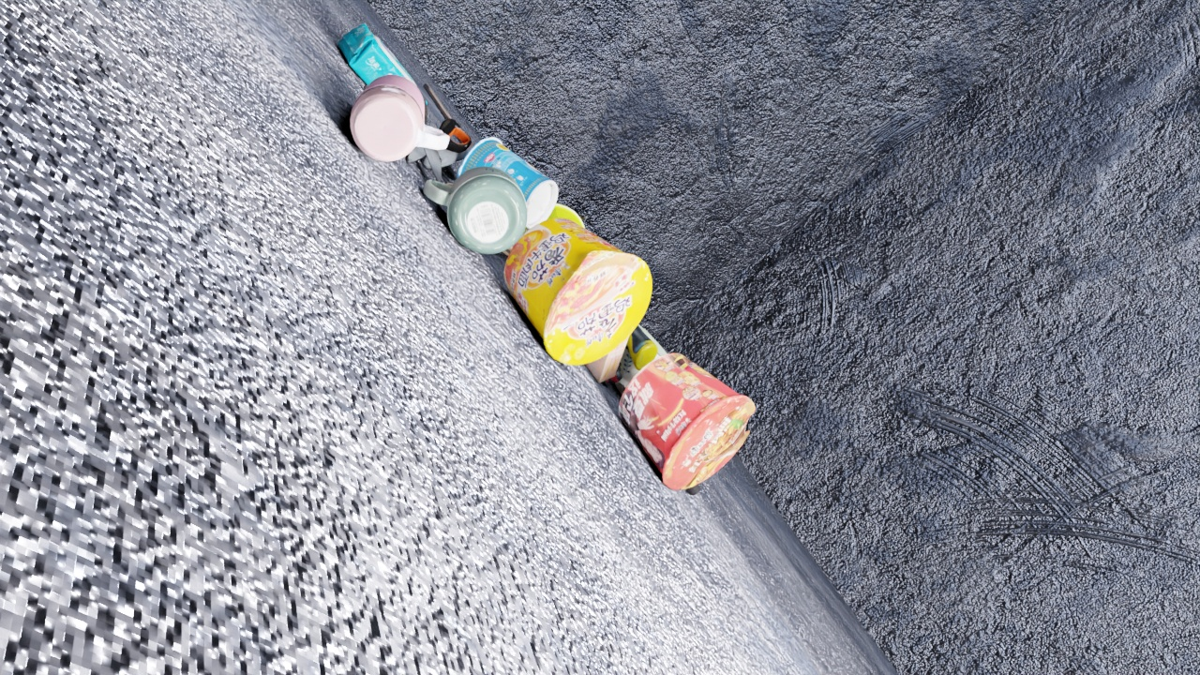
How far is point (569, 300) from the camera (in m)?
0.870
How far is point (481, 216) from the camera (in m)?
0.871
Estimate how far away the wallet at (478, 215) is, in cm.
109.7
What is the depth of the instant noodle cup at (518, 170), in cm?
114.2
